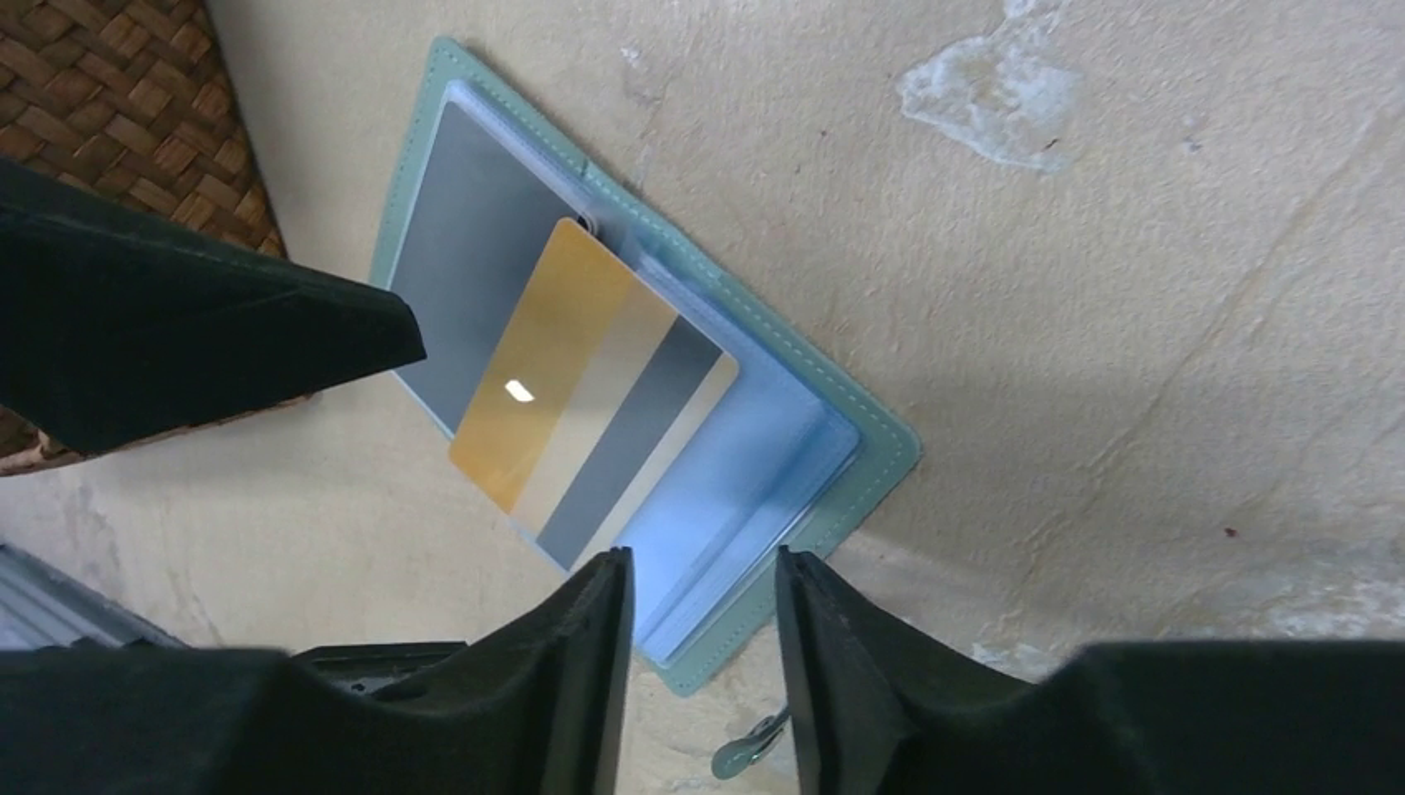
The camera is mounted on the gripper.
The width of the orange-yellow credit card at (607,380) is 5.5 centimeters.
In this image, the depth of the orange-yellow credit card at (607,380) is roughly 17.8 centimeters.
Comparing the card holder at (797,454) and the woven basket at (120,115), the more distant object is the woven basket.
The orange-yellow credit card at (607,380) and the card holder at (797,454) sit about 5.1 centimeters from each other.
